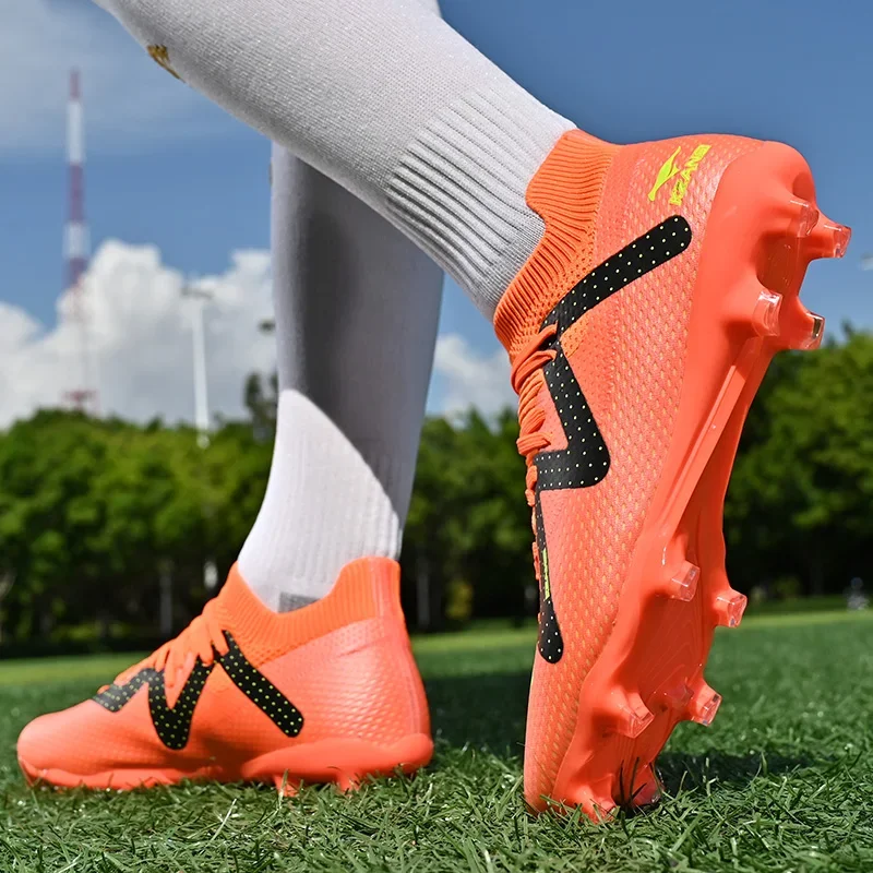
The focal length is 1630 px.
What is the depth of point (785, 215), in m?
0.608
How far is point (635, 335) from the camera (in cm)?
63.6
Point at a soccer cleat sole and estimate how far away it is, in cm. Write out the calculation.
Location: (698, 481)
Opposite edges: (600, 820), (791, 148)
Apparent size = sqrt((791 - 600)^2 + (820 - 148)^2) = 699 px
Actual size ≈ 26.3 cm
Depth = focal length * actual size / apparent size = 1630 * 26.3 / 699 = 61.3 cm
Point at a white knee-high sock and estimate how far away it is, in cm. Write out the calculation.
Location: (341, 386)
Opposite edges: (321, 596), (354, 196)
Apparent size = sqrt((354 - 321)^2 + (596 - 196)^2) = 401 px
Actual size ≈ 21.1 cm
Depth = focal length * actual size / apparent size = 1630 * 21.1 / 401 = 85.8 cm
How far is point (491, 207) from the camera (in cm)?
68.9
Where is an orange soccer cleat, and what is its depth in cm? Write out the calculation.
Location: (642, 426)
Opposite edges: (593, 813), (685, 136)
Apparent size = sqrt((685 - 593)^2 + (813 - 136)^2) = 683 px
Actual size ≈ 26.2 cm
Depth = focal length * actual size / apparent size = 1630 * 26.2 / 683 = 62.5 cm
